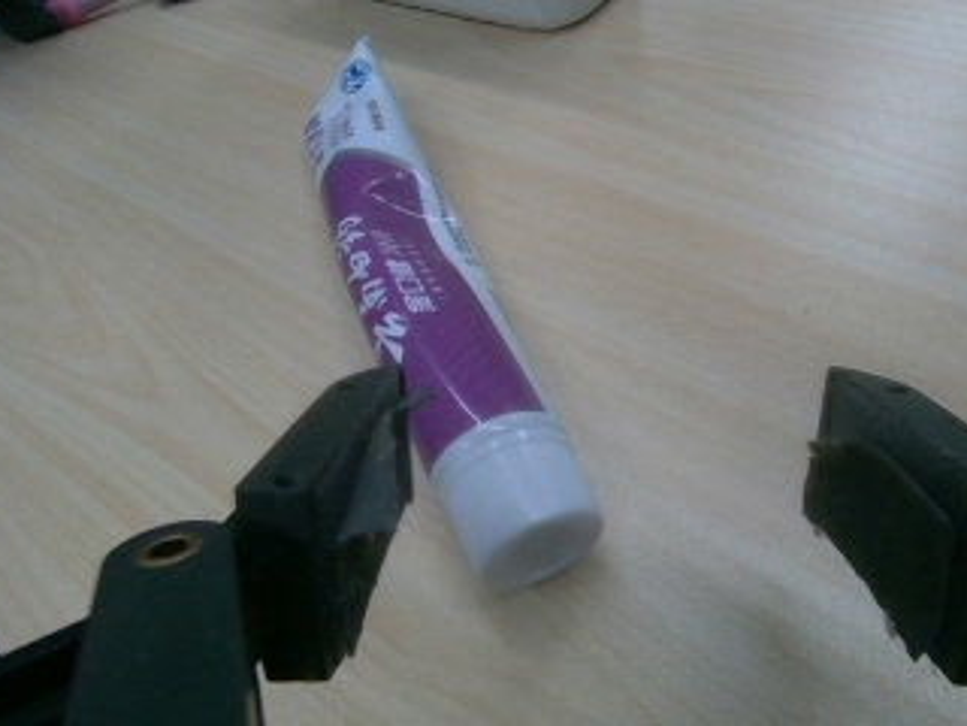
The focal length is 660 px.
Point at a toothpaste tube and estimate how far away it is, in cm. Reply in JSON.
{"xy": [427, 319], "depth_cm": 14.6}
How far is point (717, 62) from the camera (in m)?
0.236
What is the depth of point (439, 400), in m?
0.133
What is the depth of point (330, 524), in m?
0.067
